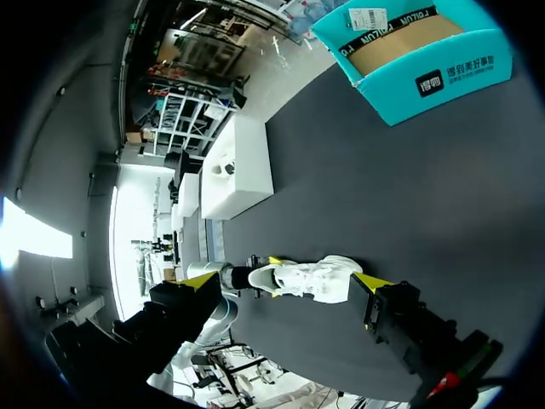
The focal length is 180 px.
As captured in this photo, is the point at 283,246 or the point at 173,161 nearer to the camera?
the point at 283,246

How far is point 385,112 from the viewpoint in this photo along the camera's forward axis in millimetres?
253

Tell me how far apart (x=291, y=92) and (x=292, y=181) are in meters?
1.806

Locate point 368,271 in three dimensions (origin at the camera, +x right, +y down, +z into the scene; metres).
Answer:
(0.173, 0.129, 0.329)

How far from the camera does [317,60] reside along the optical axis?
57.86 inches

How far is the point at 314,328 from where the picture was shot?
0.418 meters

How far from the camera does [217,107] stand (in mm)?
2828

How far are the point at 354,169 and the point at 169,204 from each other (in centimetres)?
428.8

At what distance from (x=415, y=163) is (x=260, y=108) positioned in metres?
2.521

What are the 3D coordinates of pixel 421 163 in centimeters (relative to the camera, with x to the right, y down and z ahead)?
(25.2, -8.6, 25.4)

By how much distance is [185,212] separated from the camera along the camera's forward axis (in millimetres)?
1534

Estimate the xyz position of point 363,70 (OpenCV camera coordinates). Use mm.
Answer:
(201, -360, 325)

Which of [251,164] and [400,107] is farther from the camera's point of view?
[251,164]

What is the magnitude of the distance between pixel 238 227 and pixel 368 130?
0.631 meters

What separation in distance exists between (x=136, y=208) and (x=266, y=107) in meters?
3.775

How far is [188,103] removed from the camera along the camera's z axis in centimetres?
301.3

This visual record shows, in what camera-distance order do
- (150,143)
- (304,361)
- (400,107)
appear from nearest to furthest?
(400,107), (304,361), (150,143)

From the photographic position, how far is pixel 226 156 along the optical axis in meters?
0.709

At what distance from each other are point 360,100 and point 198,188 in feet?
4.739

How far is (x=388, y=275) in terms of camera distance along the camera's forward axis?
293 millimetres

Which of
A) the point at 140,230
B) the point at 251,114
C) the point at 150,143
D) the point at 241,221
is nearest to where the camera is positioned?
the point at 241,221

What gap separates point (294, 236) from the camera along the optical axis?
1.653ft

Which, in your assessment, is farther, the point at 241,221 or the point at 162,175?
the point at 162,175
